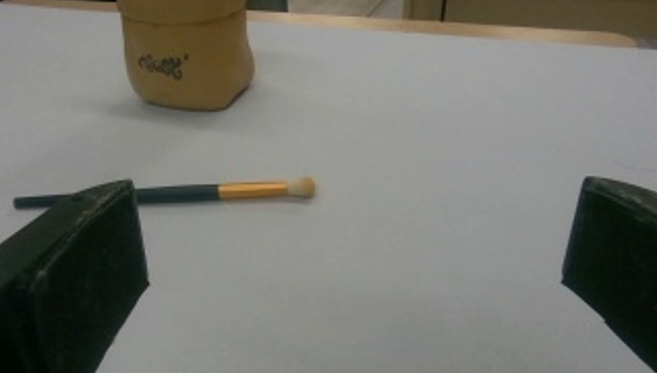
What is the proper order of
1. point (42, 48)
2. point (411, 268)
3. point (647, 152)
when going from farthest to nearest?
1. point (42, 48)
2. point (647, 152)
3. point (411, 268)

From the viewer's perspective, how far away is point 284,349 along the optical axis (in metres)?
0.153

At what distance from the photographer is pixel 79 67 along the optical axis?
0.381m

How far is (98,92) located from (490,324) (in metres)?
0.316

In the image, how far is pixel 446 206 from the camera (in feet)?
0.697

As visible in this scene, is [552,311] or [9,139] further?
[9,139]

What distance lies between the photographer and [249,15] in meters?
0.544

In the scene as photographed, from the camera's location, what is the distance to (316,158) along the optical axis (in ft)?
0.824

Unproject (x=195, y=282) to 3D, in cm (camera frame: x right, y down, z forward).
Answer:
(-5.4, 3.9, 18.1)

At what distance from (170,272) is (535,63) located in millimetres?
302

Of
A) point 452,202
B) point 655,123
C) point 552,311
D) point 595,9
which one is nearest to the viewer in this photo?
point 552,311

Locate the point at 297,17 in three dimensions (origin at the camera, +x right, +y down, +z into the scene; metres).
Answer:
(-0.036, -0.195, 0.531)

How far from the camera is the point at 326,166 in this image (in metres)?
0.244

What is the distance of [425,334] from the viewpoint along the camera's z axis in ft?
0.510

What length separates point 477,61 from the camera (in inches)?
13.93

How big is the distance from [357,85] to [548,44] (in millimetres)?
173

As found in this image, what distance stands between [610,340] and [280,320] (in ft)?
0.373

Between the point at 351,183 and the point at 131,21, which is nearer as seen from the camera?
the point at 351,183

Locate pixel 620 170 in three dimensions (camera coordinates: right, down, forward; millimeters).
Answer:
(147, -8, 228)

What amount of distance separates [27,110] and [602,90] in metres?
0.395

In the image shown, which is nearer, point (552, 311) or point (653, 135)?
point (552, 311)

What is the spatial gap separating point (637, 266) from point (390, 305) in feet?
0.324

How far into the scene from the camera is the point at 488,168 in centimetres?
23.6
